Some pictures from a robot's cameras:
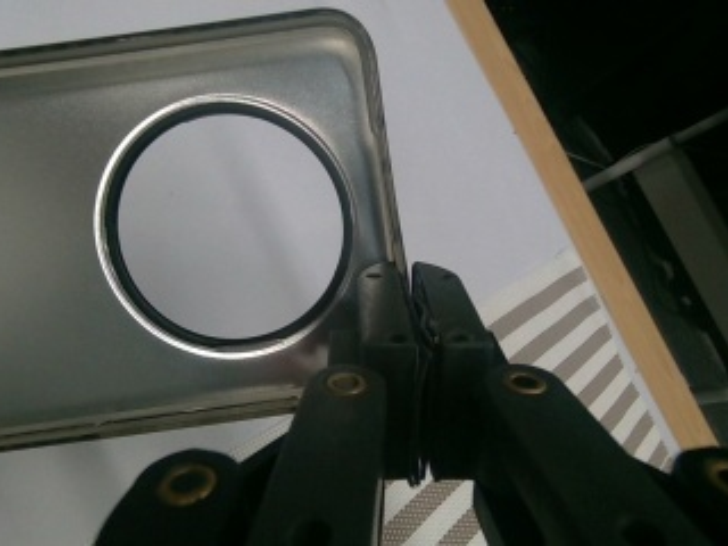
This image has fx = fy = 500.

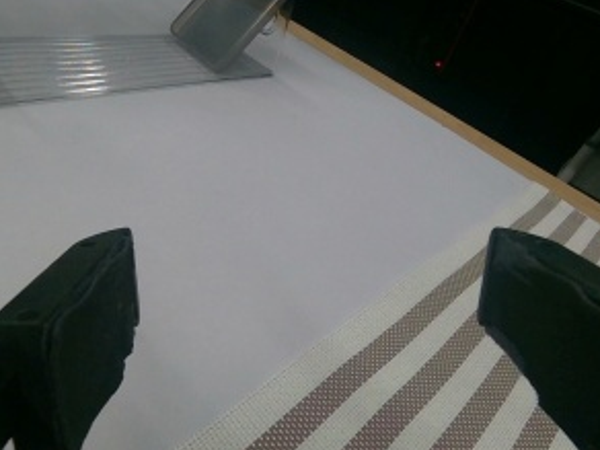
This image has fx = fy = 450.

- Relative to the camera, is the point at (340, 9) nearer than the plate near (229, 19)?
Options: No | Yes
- No
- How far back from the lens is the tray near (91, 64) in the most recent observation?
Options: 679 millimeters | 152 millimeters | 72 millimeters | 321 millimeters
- 321 millimeters
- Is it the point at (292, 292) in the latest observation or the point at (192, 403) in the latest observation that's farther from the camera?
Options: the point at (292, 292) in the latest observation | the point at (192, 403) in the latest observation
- the point at (292, 292) in the latest observation
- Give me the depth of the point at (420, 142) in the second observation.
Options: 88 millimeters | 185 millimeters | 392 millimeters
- 392 millimeters
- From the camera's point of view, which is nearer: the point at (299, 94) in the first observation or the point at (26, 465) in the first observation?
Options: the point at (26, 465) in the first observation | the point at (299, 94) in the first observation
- the point at (299, 94) in the first observation
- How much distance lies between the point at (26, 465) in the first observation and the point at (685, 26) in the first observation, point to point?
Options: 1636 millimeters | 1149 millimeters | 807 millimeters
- 1636 millimeters
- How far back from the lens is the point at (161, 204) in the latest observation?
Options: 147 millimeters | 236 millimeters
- 236 millimeters
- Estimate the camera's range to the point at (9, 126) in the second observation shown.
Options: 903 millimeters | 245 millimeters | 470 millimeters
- 245 millimeters
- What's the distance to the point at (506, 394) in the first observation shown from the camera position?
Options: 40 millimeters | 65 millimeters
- 65 millimeters
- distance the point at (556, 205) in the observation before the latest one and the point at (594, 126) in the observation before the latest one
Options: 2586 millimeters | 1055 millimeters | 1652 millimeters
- 1652 millimeters
